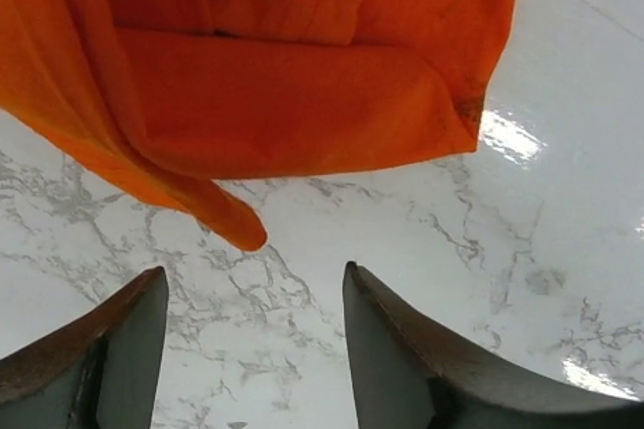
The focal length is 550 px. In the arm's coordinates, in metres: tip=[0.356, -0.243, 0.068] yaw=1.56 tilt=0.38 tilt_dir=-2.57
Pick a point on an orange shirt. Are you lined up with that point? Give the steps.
Orange shirt: pixel (251, 81)
Where the gripper would land: (263, 249)
Error right in the picture ~ -0.005 m
Error up in the picture ~ 0.048 m
Picture right, in the arm's axes = (cos(yaw), sin(yaw)) = (cos(1.56), sin(1.56)) = (0.011, 1.000)
Picture up, in the arm's axes = (-sin(yaw), cos(yaw)) = (-1.000, 0.011)
Move = error right * picture right + error up * picture up = -0.005 * (0.011, 1.000) + 0.048 * (-1.000, 0.011) = (-0.048, -0.004) m
Target = tip + move = (0.356, -0.243) + (-0.048, -0.004) = (0.308, -0.247) m
Distance to move = sqrt((-0.048)**2 + (-0.004)**2) = 0.048 m
Lined up (within 0.02 m)? 0.048 >= 0.02, so no
